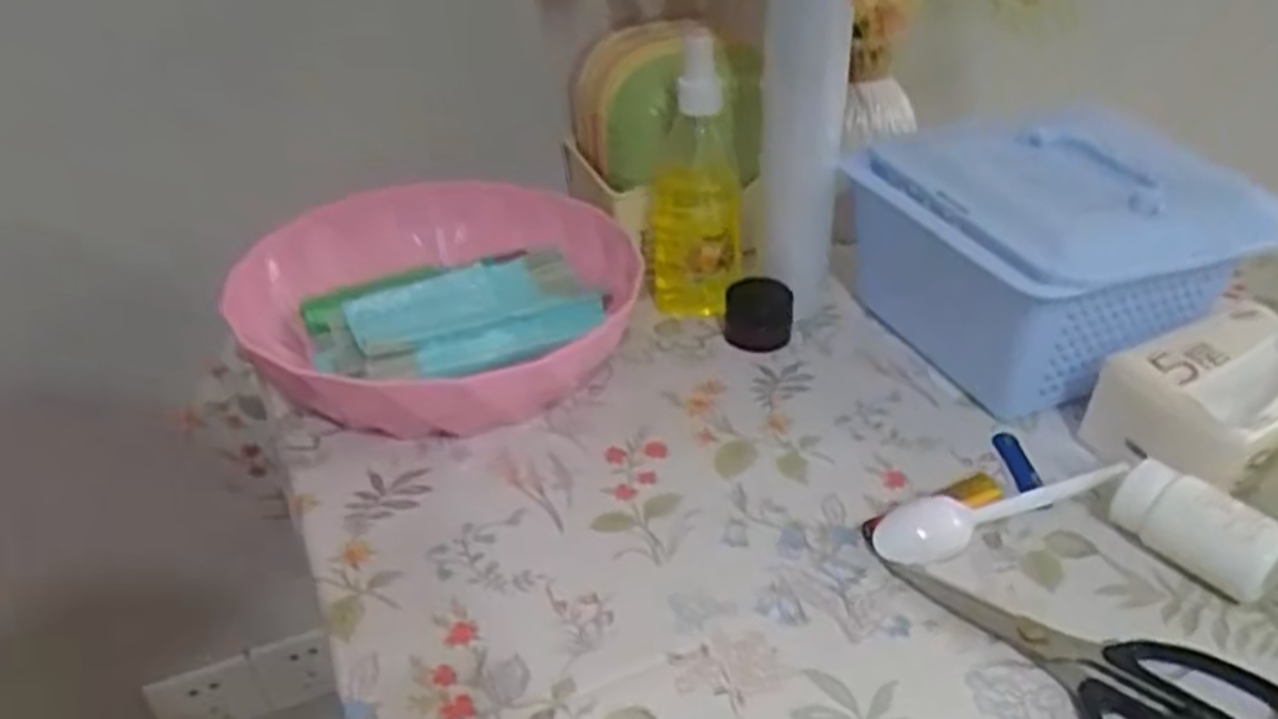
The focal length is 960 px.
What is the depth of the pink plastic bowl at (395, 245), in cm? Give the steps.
Opposite edges: (220, 306), (643, 274)
Actual size: about 26.4 cm
Size in pixels = sqrt((643 - 220)^2 + (306 - 274)^2) = 424 px
Depth = focal length * actual size / size in pixels = 960 * 26.4 / 424 = 59.8 cm
